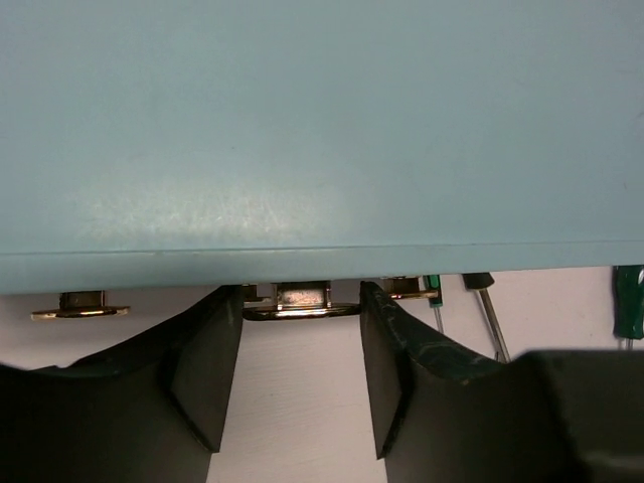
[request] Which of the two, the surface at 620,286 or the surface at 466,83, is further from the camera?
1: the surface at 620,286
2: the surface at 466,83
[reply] 1
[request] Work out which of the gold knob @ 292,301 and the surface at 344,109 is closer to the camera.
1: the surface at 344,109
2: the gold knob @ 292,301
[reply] 1
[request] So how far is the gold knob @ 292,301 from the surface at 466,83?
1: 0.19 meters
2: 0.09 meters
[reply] 2
